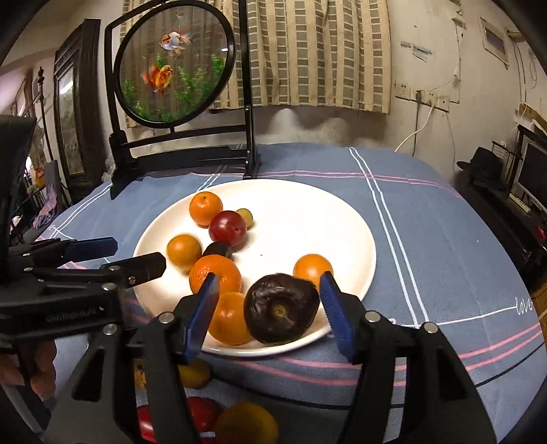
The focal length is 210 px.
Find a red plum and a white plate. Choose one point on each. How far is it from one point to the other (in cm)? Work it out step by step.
Red plum: pixel (227, 228), depth: about 21.6 cm
White plate: pixel (342, 219), depth: about 24.0 cm
Gap across the image: about 13.0 cm
Depth gap = 24.0 - 21.6 = 2.4 cm
Distance = sqrt(gap across the image^2 + depth gap^2) = sqrt(13.0^2 + 2.4^2) = 13.2 cm
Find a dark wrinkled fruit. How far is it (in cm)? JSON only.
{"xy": [278, 309], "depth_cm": 11.7}
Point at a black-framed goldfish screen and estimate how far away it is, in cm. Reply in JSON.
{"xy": [174, 68], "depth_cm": 30.3}
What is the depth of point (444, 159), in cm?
81.3
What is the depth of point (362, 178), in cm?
34.7
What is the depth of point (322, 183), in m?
0.344
